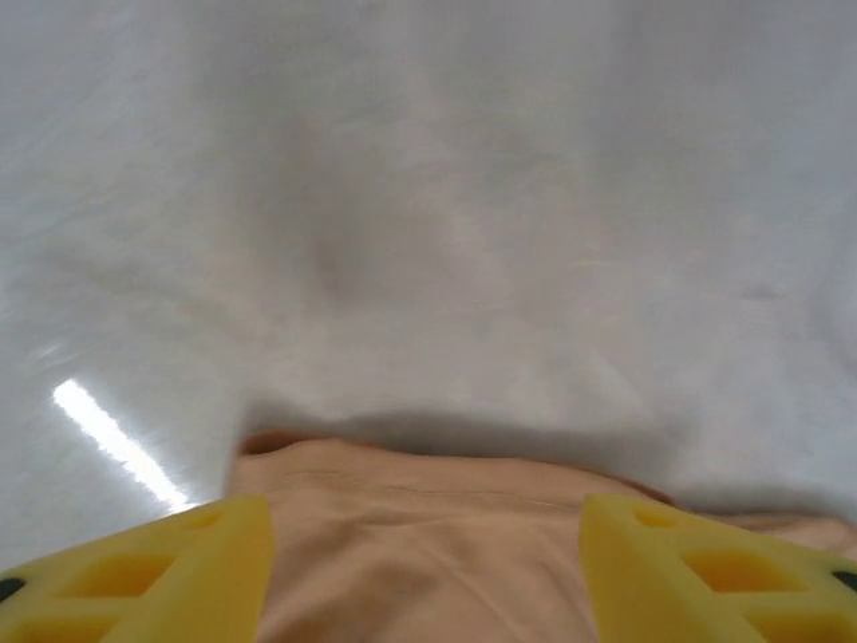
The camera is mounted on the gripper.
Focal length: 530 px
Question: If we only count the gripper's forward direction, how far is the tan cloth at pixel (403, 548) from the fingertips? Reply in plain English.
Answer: It's 4.7 cm.

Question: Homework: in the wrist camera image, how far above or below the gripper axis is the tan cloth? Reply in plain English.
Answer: Should be 6.1 cm down.

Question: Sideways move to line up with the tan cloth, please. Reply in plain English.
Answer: Approximately 0.6 cm to the left.

